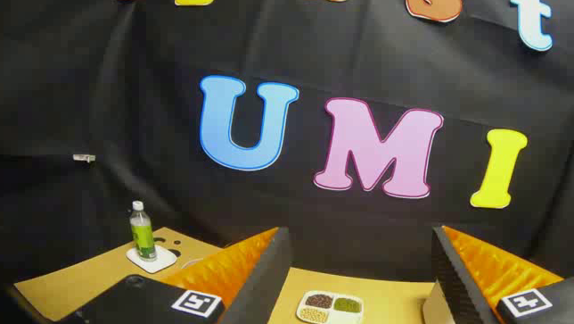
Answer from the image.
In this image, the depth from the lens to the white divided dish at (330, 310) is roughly 66 cm.
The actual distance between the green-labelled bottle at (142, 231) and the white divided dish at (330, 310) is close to 57 cm.
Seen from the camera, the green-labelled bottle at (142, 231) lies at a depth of 77 cm.
